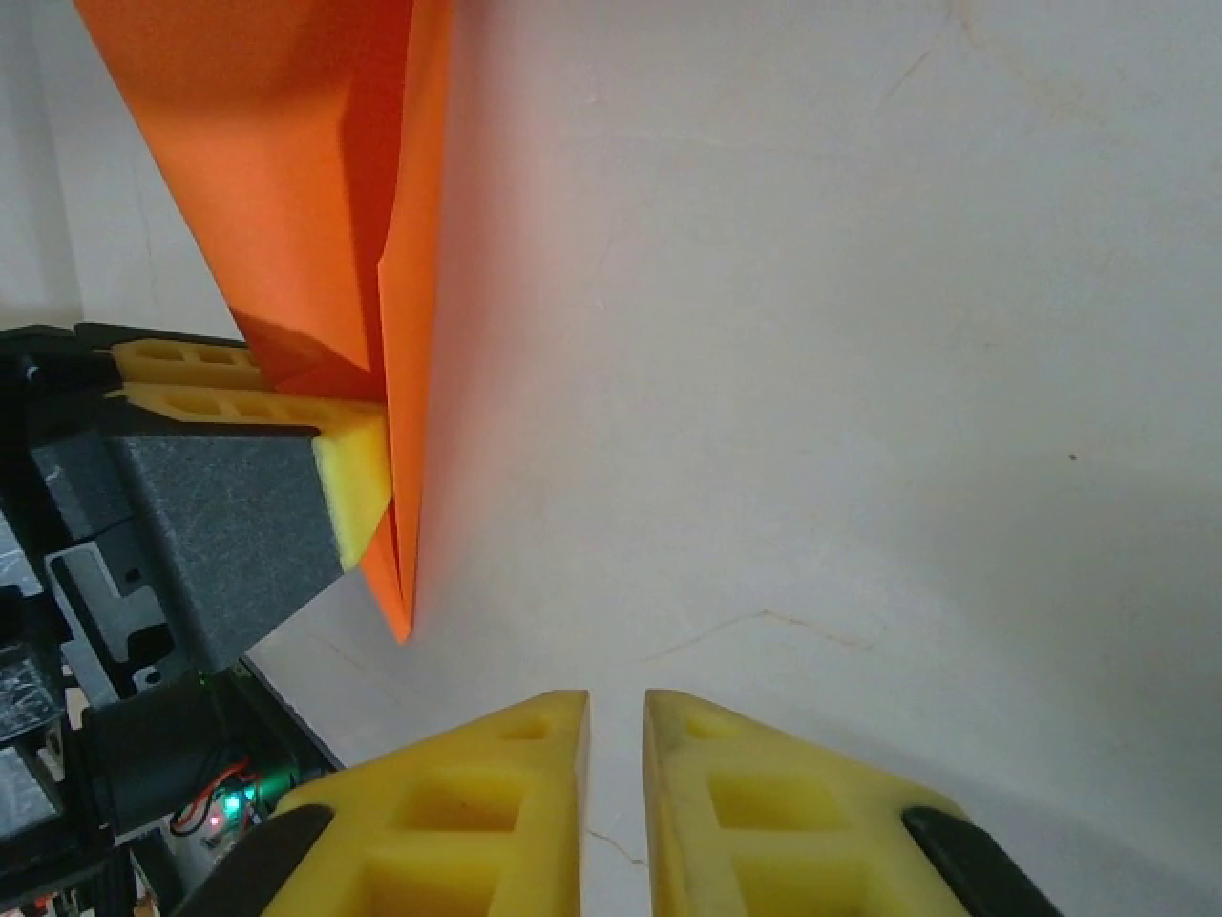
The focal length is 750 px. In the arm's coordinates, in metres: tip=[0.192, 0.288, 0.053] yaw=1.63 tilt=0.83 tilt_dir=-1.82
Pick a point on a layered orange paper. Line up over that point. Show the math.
Layered orange paper: at (333, 276)
Where the gripper would land: (805, 622)
Offset right in the image ≈ -0.096 m
Offset up in the image ≈ 0.055 m
Image right, in the arm's axes = (cos(yaw), sin(yaw)) = (cos(1.63), sin(1.63)) = (-0.059, 0.998)
Image up, in the arm's axes = (-sin(yaw), cos(yaw)) = (-0.998, -0.059)
Move = offset right * image right + offset up * image up = -0.096 * (-0.059, 0.998) + 0.055 * (-0.998, -0.059) = (-0.049, -0.099) m
New position = tip + move = (0.192, 0.288) + (-0.049, -0.099) = (0.143, 0.189) m
Distance to move = sqrt((-0.049)^2 + (-0.099)^2) = 0.110 m
Lined up already (within 0.02 m)? 0.110 >= 0.02, so no
